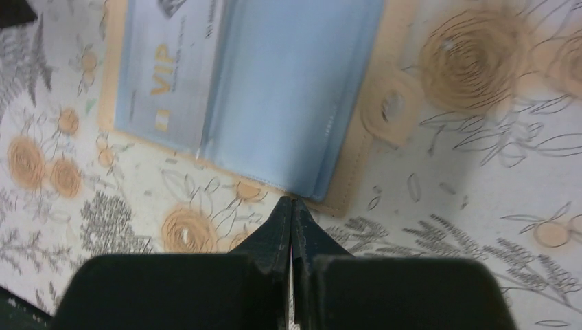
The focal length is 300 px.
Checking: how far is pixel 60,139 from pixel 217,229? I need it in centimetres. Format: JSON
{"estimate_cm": 13.2}

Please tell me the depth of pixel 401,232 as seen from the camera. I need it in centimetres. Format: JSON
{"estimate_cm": 13.8}

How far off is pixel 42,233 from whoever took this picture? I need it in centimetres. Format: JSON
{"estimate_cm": 22.1}

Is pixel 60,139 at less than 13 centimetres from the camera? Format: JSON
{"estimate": false}

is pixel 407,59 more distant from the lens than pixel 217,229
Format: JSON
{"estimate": false}

